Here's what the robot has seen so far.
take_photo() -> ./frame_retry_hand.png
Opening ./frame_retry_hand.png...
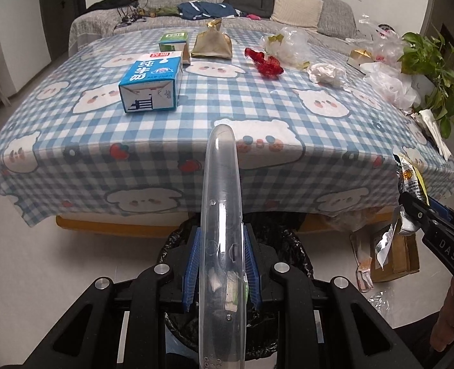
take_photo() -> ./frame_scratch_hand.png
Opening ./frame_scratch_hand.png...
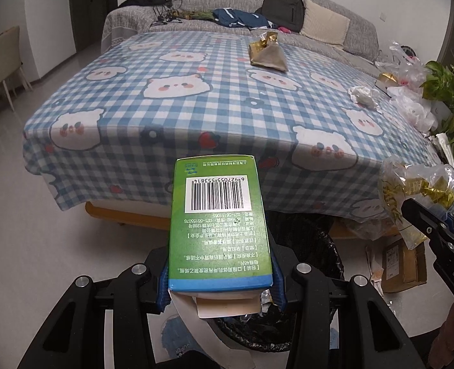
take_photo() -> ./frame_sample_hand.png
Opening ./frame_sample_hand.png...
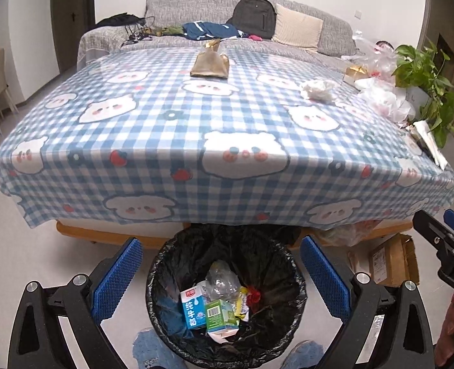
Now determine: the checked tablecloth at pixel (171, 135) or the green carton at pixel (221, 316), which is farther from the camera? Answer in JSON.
{"result": "green carton"}
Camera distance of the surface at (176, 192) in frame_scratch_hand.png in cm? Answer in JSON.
{"result_cm": 9.9}
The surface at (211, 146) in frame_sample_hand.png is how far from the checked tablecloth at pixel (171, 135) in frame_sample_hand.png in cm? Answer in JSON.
{"result_cm": 5.3}
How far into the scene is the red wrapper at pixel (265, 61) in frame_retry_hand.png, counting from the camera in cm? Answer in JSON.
{"result_cm": 29.3}
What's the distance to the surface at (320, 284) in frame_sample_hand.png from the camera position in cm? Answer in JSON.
{"result_cm": 8.3}
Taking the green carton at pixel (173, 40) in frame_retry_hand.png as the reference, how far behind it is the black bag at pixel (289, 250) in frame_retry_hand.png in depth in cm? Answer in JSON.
{"result_cm": 10.6}
